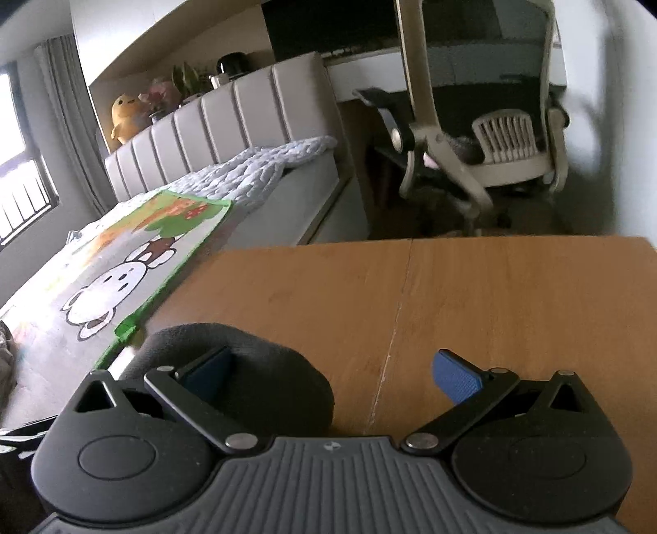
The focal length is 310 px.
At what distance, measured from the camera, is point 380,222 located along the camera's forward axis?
56.55 inches

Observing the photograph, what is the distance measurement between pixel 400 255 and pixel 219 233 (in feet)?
0.982

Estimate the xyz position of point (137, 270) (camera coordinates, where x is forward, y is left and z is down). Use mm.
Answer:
(414, 309, -15)

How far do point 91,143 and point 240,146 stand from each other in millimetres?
1733

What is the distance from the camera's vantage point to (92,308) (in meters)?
0.347

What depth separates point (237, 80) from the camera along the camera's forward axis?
0.978 metres

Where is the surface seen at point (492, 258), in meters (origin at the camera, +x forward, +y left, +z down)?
(0.230, -0.132, -0.018)

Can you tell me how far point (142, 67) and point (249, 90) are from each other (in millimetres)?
1214

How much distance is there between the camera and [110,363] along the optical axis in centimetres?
25.1

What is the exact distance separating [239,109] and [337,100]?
386 mm

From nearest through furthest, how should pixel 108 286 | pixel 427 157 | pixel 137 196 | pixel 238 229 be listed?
pixel 108 286, pixel 238 229, pixel 427 157, pixel 137 196

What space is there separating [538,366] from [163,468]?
0.183m

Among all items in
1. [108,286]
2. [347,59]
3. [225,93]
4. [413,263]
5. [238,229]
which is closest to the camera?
[413,263]

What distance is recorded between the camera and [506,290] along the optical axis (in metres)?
0.199

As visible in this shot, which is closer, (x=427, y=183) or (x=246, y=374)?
(x=246, y=374)

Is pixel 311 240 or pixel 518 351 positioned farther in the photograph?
pixel 311 240

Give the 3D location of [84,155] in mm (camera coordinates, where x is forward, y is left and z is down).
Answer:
(1668, 1960, -981)

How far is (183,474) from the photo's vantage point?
4.2cm

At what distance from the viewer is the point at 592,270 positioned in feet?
0.593

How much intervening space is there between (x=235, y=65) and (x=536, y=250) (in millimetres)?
1720

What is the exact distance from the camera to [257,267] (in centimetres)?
31.8

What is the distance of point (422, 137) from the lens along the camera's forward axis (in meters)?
0.570
